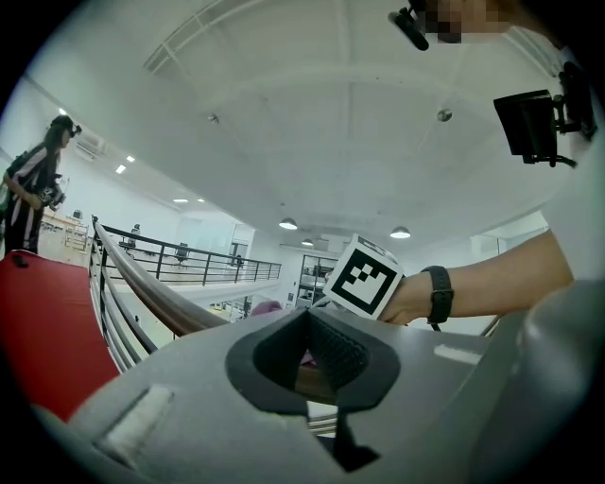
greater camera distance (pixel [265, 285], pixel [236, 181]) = pixel [265, 285]
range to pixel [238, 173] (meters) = 3.44
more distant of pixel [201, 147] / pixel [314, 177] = pixel [314, 177]
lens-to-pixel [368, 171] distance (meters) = 3.07
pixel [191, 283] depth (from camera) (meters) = 2.87
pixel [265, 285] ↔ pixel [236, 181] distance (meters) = 4.31
